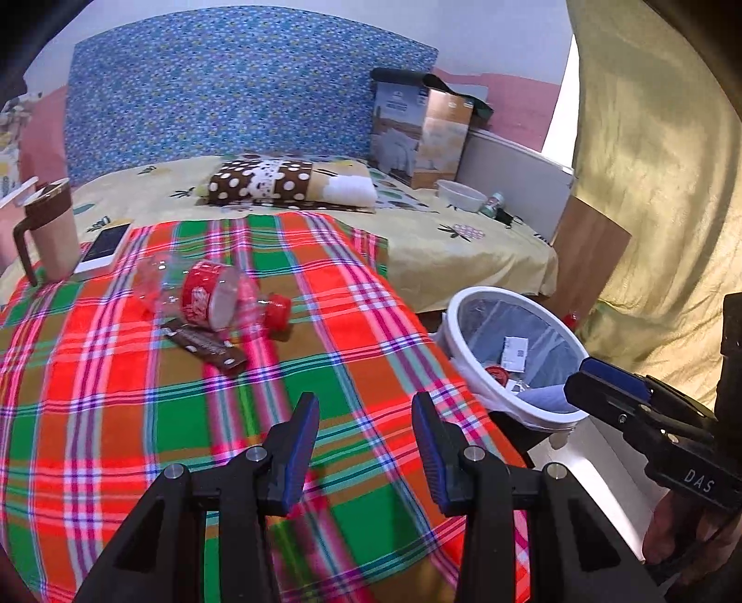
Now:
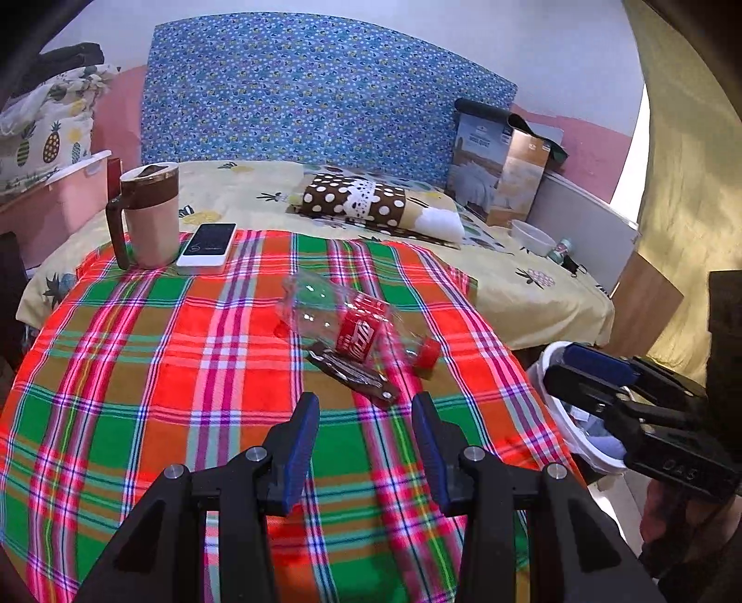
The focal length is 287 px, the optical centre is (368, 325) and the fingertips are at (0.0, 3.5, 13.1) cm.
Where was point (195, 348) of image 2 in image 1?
[78, 343]
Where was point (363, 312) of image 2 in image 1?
[199, 279]
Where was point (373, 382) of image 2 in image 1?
[219, 350]
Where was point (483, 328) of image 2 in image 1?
[366, 280]
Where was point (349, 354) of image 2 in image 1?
[200, 325]
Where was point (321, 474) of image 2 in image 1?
[163, 448]
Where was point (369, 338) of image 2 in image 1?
[207, 303]
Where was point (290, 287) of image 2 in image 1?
[157, 272]
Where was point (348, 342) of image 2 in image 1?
[190, 312]
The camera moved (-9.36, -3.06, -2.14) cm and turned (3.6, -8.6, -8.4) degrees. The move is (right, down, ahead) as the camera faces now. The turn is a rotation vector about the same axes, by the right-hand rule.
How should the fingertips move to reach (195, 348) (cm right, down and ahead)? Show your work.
Same point in image 1: (78, 343)
Lens distortion: too large to triangulate
Estimated depth ≈ 22.8 cm
Right of the camera ≈ -15.9 cm
Down from the camera ≈ 2.1 cm
From the fingertips = (right, down, depth) - fingertips = (-15.9, 2.1, 22.8) - (0.0, 3.5, 13.1) = (-15.9, -1.4, 9.7) cm
Between the fingers? no
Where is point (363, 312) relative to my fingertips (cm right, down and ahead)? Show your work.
Same point in image 1: (199, 279)
Lens distortion: too large to triangulate
Estimated depth ≈ 23.9 cm
Right of the camera = (x - centre x) * depth / focal length = (363 - 368) * 23.9 / 287 = -0.4 cm
Down from the camera = (y - centre y) * depth / focal length = (312 - 325) * 23.9 / 287 = -1.1 cm
From the fingertips = (right, down, depth) - fingertips = (-0.4, -1.1, 23.9) - (0.0, 3.5, 13.1) = (-0.4, -4.6, 10.8) cm
Between the fingers? no
